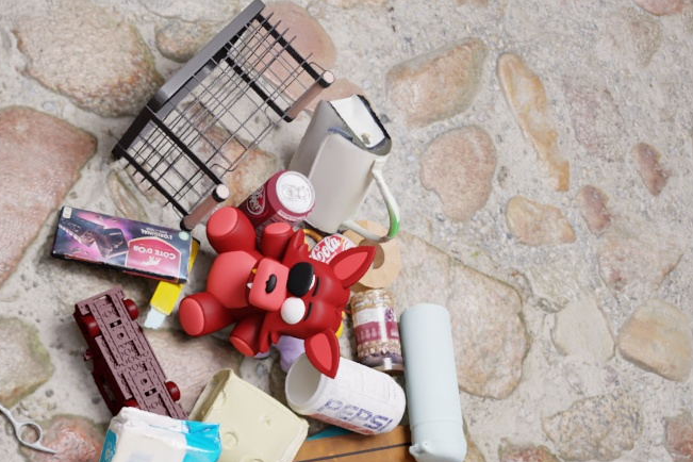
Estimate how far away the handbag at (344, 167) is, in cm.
119.1
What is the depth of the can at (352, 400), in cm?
115.8
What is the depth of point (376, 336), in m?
1.209
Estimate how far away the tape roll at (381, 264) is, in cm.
127.7
